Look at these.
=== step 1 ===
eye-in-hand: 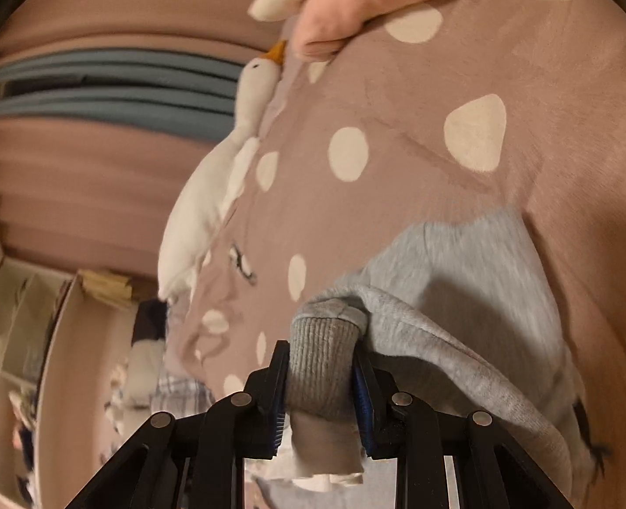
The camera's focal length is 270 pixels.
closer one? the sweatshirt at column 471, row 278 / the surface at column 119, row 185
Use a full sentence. The nearer to the camera, of the sweatshirt at column 471, row 278 and the surface at column 119, row 185, is the sweatshirt at column 471, row 278.
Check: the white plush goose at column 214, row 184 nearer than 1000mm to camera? yes
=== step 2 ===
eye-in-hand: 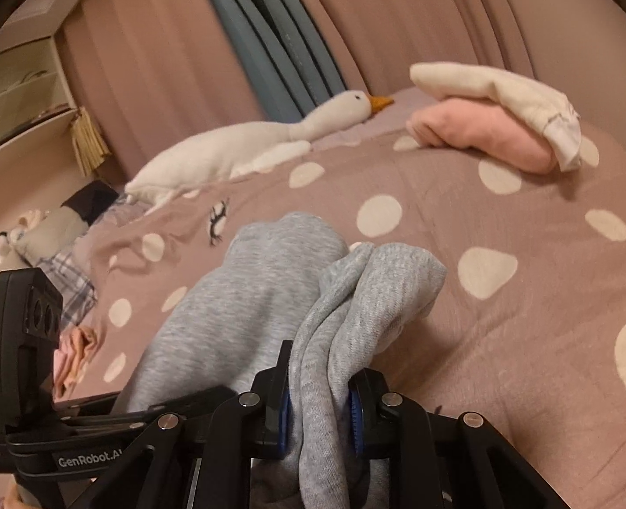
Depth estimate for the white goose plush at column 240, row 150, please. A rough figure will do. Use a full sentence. The distance from the camera to the white goose plush at column 240, row 150 is 660mm.
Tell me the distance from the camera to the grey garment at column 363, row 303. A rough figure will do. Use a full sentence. The depth of the grey garment at column 363, row 303 is 105mm.
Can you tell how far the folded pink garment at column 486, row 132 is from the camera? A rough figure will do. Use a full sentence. The folded pink garment at column 486, row 132 is at a depth of 283mm.
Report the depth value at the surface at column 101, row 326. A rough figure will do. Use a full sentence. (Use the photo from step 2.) The depth of the surface at column 101, row 326 is 486mm.
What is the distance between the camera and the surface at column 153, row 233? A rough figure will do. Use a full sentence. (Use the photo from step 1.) The distance between the lens and the surface at column 153, row 233 is 1353mm.
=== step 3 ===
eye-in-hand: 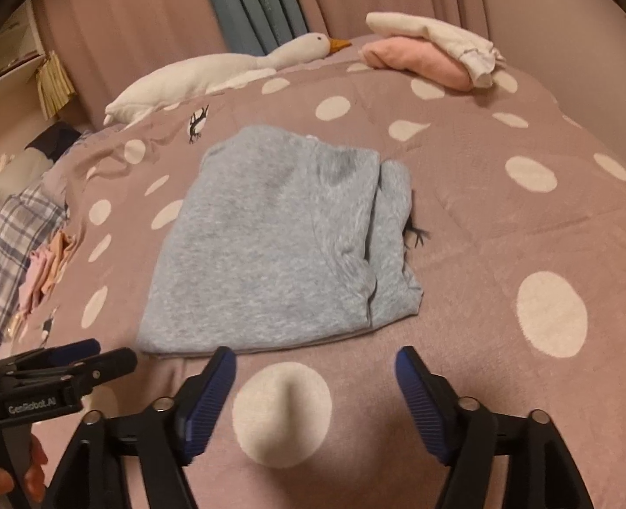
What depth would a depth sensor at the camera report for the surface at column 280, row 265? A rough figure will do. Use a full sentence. Judging by eye, the surface at column 280, row 265 is 192mm from the camera.
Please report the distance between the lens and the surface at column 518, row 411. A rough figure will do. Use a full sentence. The surface at column 518, row 411 lies at roughly 100mm from the camera.
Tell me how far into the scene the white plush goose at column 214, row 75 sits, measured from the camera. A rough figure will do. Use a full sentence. Looking through the camera, the white plush goose at column 214, row 75 is about 643mm away.
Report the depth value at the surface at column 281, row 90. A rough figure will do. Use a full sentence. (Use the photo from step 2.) The surface at column 281, row 90 has a depth from the camera of 1024mm.
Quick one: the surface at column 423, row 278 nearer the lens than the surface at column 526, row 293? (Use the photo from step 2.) yes
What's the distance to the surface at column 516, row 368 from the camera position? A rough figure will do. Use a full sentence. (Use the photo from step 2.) The surface at column 516, row 368 sits 140mm from the camera.
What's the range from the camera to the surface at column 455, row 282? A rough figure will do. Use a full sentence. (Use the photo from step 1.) From where the picture was taken, the surface at column 455, row 282 is about 125mm away.
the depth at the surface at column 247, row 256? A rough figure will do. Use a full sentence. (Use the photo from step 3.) The range from the camera to the surface at column 247, row 256 is 201mm.
